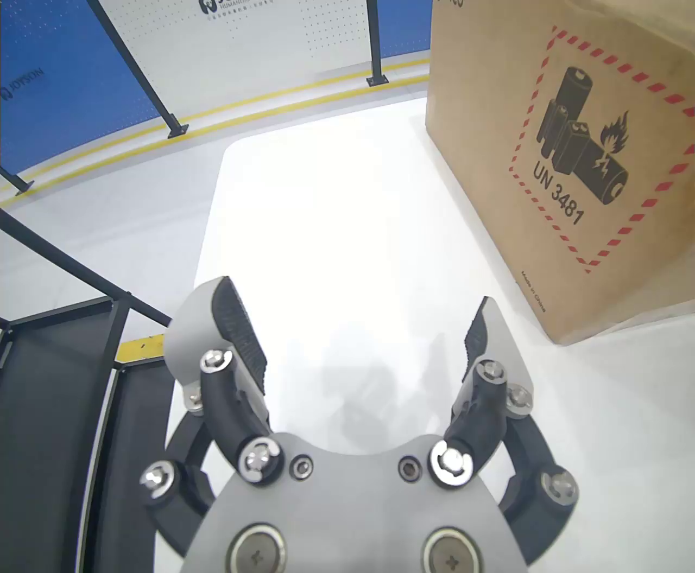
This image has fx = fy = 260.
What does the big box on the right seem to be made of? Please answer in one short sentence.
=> It seems to be made of brown cardboard.
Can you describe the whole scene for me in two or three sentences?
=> A two-fingered gripper with grey and black parts reaches over a white tabletop, with a large brown box standing on the right. To the left there is a black framed structure, and in the background there are blue and white panels with dark posts and yellow lines along the floor.
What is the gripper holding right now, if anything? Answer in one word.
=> Nothing
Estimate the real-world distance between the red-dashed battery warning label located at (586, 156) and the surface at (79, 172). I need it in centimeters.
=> Approximately 268.3 cm.
